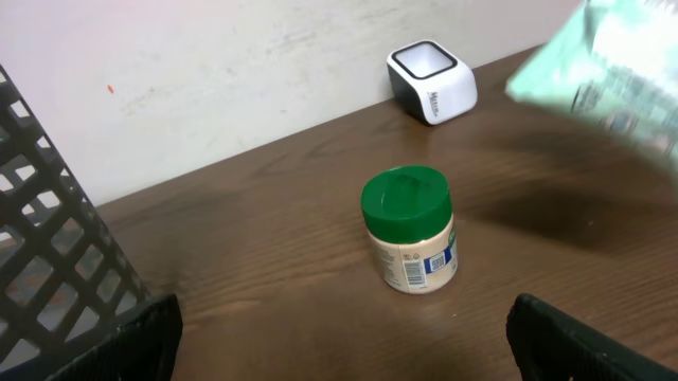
Q1. From end to end, how long is the jar? Measure in inches.
A1. Roughly 3.9 inches.

Q2. open gripper how much for the jar? Measure in inches.
A2. Roughly 2.4 inches.

